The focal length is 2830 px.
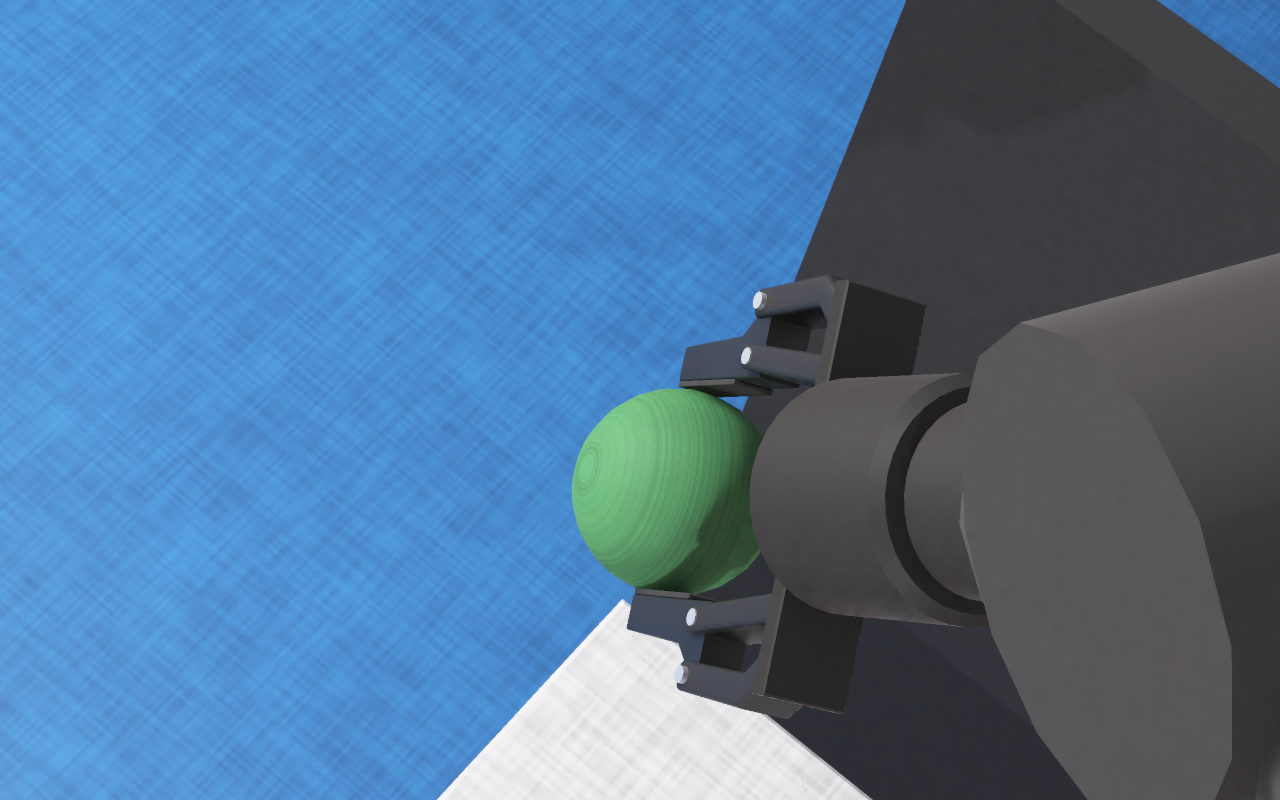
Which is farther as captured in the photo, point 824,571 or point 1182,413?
point 824,571

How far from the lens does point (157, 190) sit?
1789 millimetres

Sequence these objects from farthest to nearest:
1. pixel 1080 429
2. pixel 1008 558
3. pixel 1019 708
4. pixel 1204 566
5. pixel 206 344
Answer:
pixel 206 344 → pixel 1019 708 → pixel 1008 558 → pixel 1080 429 → pixel 1204 566

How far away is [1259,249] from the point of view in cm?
75.0

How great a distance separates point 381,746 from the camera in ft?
5.362

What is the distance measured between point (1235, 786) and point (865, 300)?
0.751 feet

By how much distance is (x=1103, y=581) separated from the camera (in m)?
0.514

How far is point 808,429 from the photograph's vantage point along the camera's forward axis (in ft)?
2.178

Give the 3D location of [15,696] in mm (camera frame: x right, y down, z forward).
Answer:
(-356, 169, 1614)

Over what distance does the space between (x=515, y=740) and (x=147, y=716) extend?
73.5 centimetres

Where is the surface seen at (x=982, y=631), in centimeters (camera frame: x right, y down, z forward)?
(11.8, 8.0, 97.5)

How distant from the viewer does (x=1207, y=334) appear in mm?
501

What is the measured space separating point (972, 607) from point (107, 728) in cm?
105.3

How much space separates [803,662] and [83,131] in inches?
47.40

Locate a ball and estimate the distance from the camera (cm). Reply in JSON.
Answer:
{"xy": [669, 491], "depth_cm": 74.6}

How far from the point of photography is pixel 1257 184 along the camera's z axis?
0.733m

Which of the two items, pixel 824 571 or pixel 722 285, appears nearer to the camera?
pixel 824 571

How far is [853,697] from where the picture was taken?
3.507 feet
